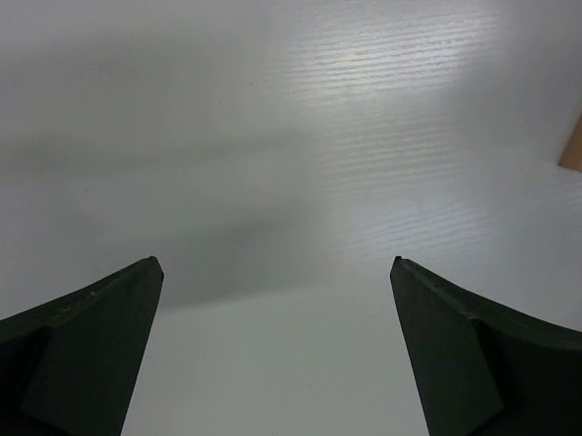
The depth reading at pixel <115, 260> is 23.0 cm.
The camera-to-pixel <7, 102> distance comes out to 19.5 cm.
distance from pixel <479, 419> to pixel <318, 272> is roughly 16.8 cm
